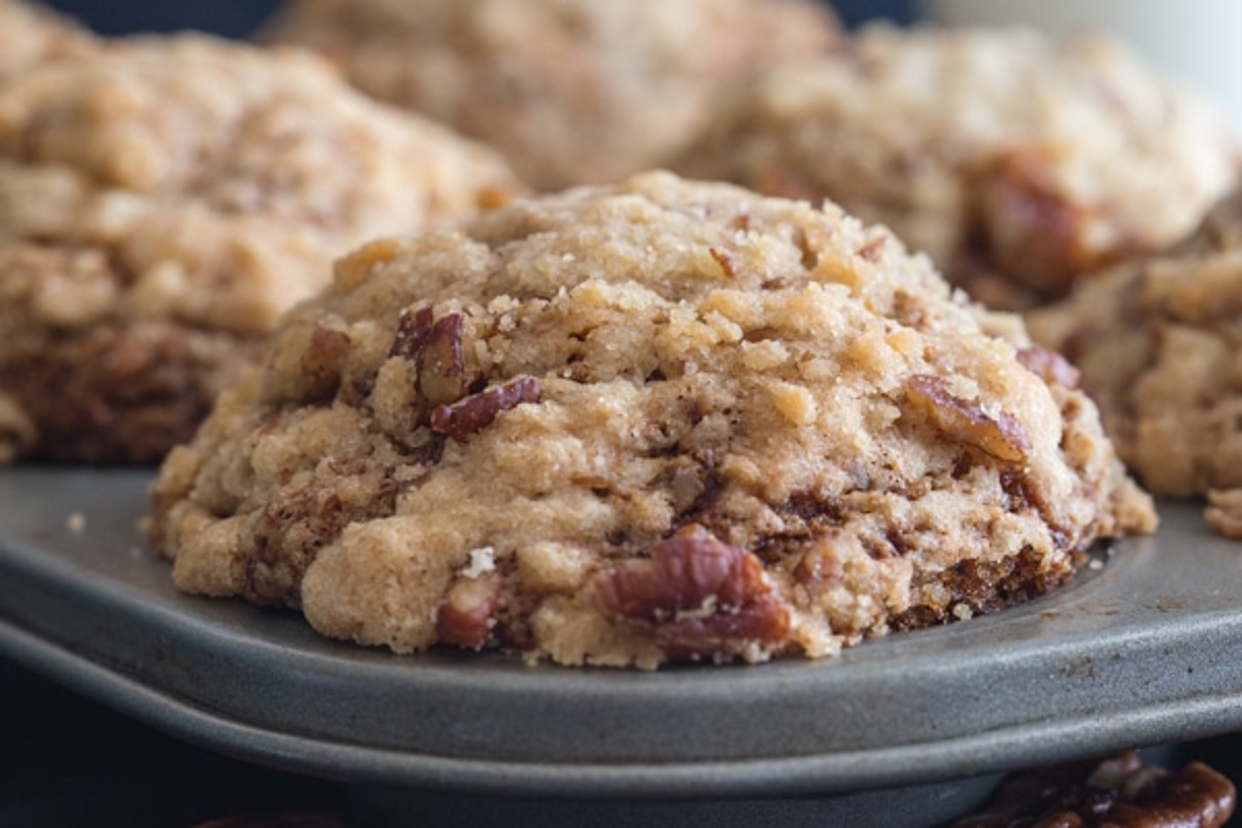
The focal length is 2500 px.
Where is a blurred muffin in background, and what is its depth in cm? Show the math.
Position in the image: (982, 150)
Endpoints: (717, 121), (1234, 179)
Size in pixels = √((1234 − 717)² + (179 − 121)²) = 520 px
Real size ≈ 6.5 cm
Depth = focal length × real size ÷ size in pixels = 2500 × 6.5 ÷ 520 = 31.2 cm
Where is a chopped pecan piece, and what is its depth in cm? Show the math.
Position in the image: (698, 597)
Endpoints: (607, 576), (787, 617)
Size in pixels = √((787 − 607)² + (617 − 576)²) = 185 px
Real size ≈ 1.4 cm
Depth = focal length × real size ÷ size in pixels = 2500 × 1.4 ÷ 185 = 18.9 cm
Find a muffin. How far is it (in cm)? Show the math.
Position in the image: (640, 439)
Endpoints: (160, 472), (1104, 439)
Size in pixels = √((1104 − 160)² + (472 − 439)²) = 945 px
Real size ≈ 7.9 cm
Depth = focal length × real size ÷ size in pixels = 2500 × 7.9 ÷ 945 = 20.9 cm
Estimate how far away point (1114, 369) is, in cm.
26.4
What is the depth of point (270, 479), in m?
0.219
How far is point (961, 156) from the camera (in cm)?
30.5
